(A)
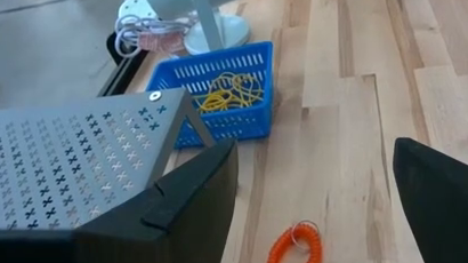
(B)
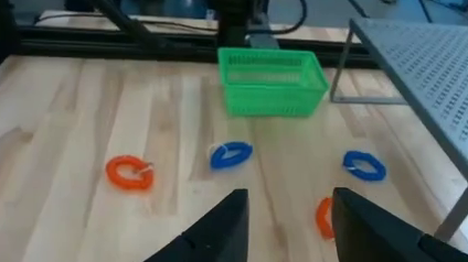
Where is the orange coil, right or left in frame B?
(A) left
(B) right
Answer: A
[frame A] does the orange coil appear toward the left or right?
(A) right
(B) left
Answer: A
